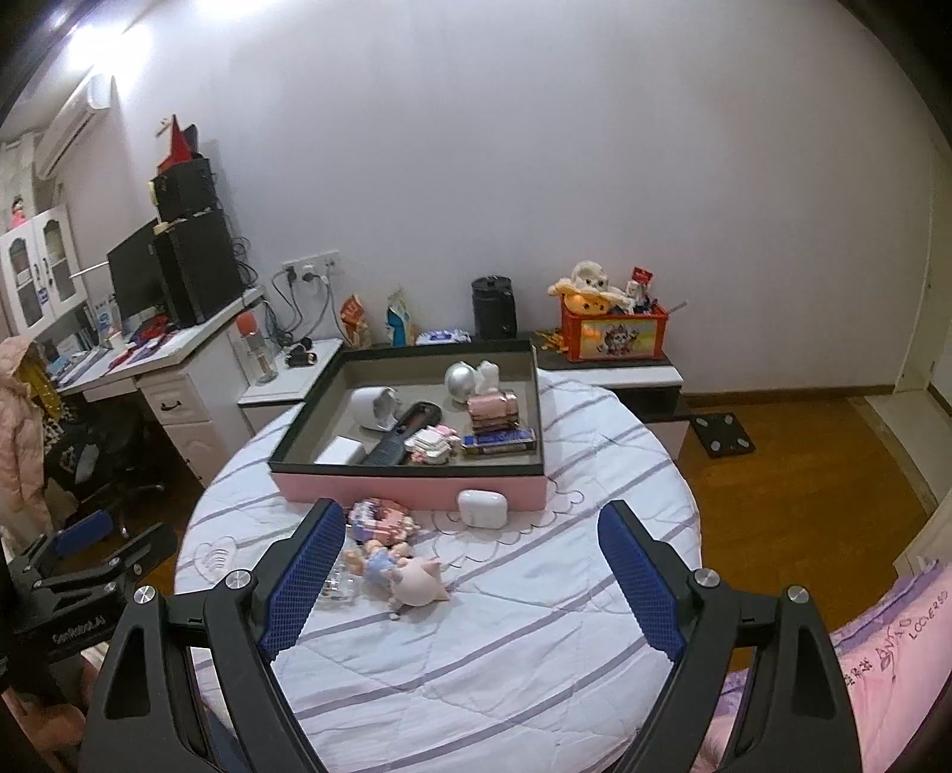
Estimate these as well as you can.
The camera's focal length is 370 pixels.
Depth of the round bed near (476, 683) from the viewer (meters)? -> 0.20 meters
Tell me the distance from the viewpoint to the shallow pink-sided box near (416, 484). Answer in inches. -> 13 inches
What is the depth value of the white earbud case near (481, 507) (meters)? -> 0.30 meters
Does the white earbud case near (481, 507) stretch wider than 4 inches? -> No
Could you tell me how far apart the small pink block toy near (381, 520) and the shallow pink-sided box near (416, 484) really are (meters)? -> 0.05 meters
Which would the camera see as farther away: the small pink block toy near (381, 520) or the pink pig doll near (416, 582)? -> The small pink block toy
